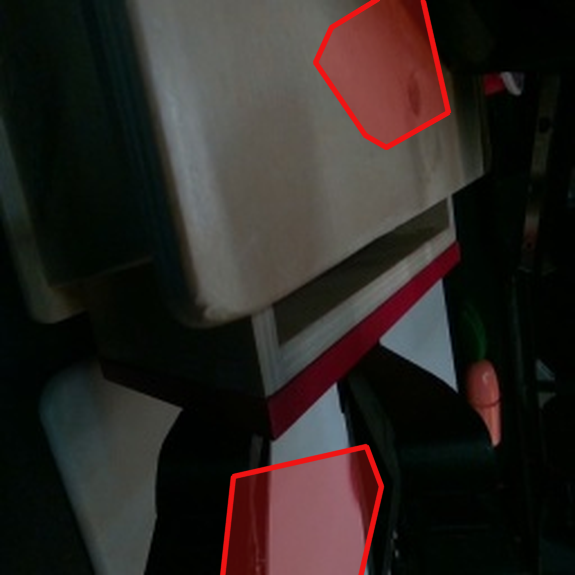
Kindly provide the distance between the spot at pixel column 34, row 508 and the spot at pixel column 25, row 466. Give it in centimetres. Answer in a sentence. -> The distance is about 1.2 cm.
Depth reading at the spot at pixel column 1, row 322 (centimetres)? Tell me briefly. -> Roughly 10.9 cm.
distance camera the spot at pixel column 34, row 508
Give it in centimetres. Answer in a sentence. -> It's roughly 11.6 cm from the lens.
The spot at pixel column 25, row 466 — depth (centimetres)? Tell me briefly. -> Approximately 11.4 cm.
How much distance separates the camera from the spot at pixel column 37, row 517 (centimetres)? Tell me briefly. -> About 11.6 cm from the camera.
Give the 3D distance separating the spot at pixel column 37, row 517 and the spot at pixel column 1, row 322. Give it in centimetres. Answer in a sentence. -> They're about 5.0 cm apart.
